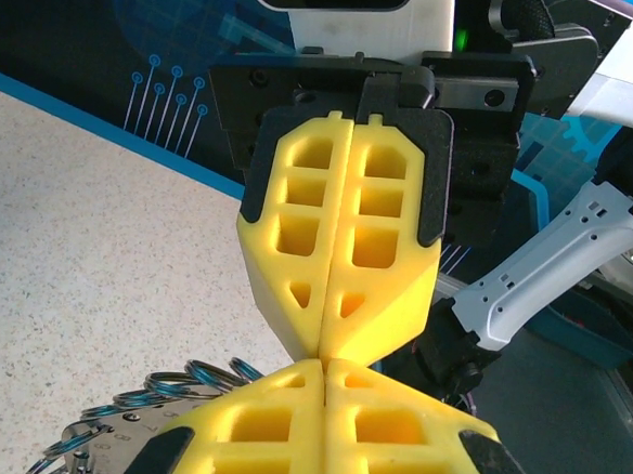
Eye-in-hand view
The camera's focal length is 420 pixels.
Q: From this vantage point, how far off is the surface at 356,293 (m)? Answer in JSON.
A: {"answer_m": 0.094}
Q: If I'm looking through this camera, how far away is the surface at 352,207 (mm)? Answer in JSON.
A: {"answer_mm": 102}
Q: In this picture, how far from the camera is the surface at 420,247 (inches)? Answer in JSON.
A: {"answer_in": 3.8}
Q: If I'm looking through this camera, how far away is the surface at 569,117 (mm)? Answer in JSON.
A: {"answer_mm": 640}
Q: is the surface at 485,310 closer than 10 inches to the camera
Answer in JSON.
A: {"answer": false}
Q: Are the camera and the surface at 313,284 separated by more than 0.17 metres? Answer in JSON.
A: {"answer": false}
